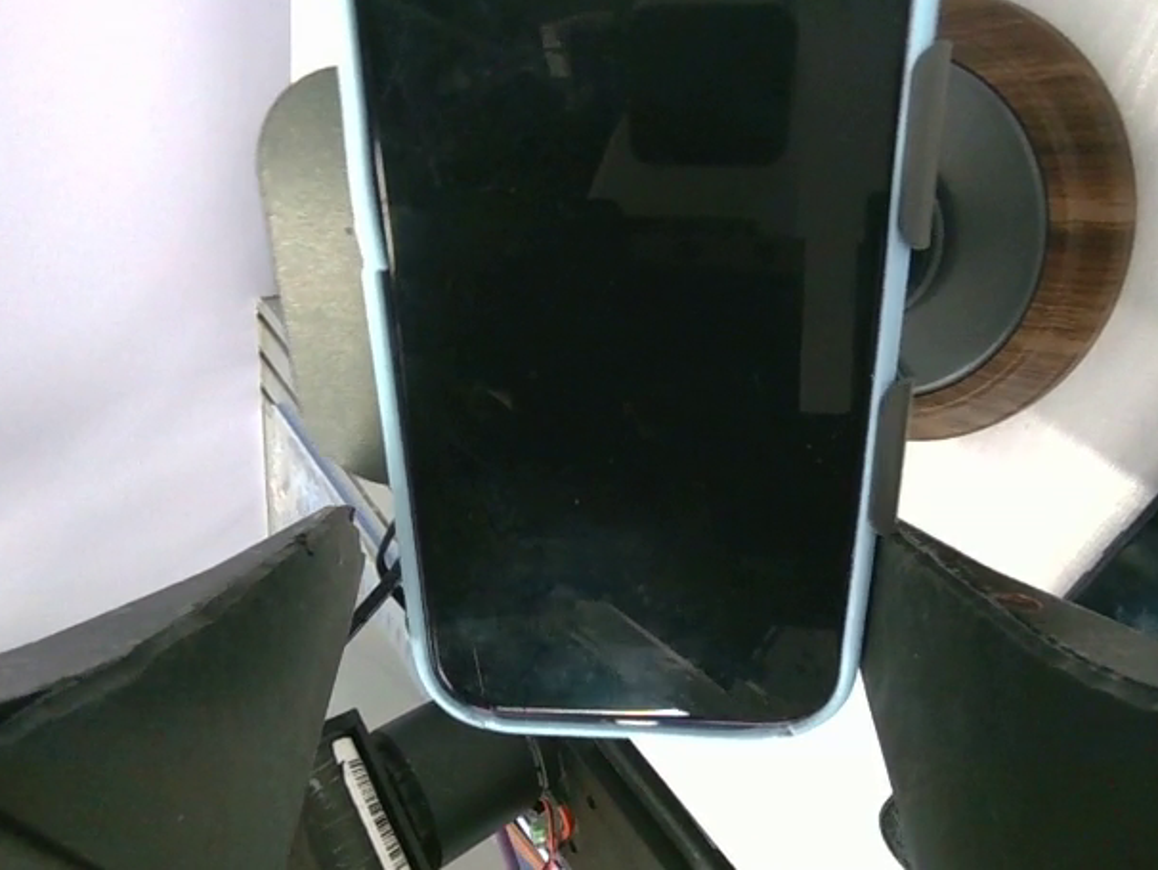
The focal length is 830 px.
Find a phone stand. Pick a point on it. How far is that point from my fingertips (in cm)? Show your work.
Where the fingertips would meet: pixel (602, 517), depth ≈ 14.9 cm
Phone stand: pixel (1017, 276), depth ≈ 15.5 cm
Ahead = object depth - fingertip depth = 15.5 - 14.9 = 0.6 cm
Right of the fingertips ≈ 7.9 cm
Down from the fingertips ≈ -4.5 cm
Straight-line distance = sqrt(ahead^2 + right^2 + down^2) = sqrt(0.6^2 + 7.9^2 + (-4.5)^2) = 9.1 cm
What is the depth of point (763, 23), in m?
0.103
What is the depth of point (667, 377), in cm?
11.4
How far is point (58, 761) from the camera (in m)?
0.066
